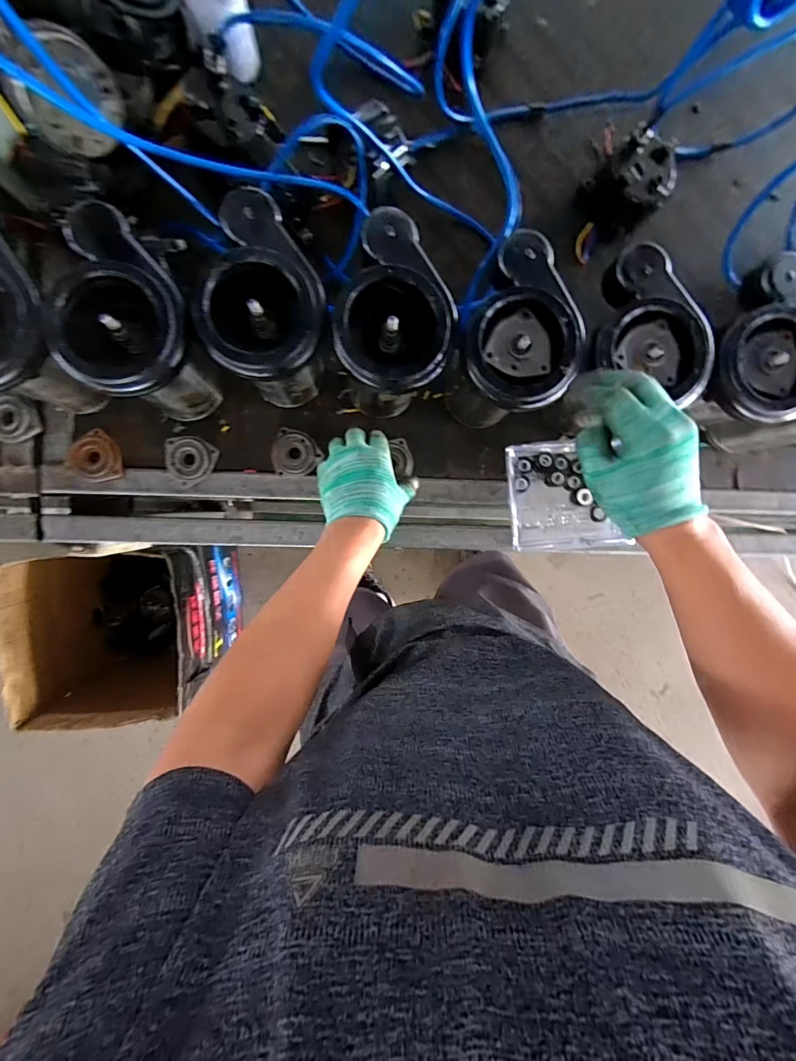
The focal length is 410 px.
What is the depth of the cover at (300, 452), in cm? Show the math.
Edges: (270, 453), (323, 454)
Actual span ~ 7.3 cm
Span in the image = sqrt((323 - 270)**2 + (454 - 453)**2) = 53 px
Depth = focal length * actual span / span in the image = 410 * 7.3 / 53 = 56.5 cm
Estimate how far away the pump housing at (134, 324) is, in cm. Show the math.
Edges: (90, 200), (180, 421)
Actual span ~ 26.9 cm
Span in the image = sqrt((180 - 90)**2 + (421 - 200)**2) = 239 px
Depth = focal length * actual span / span in the image = 410 * 26.9 / 239 = 46.1 cm
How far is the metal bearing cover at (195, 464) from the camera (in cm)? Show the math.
Edges: (163, 454), (220, 454)
Actual span ~ 7.6 cm
Span in the image = 220 - 163 = 57 px
Depth = focal length * actual span / span in the image = 410 * 7.6 / 57 = 54.7 cm
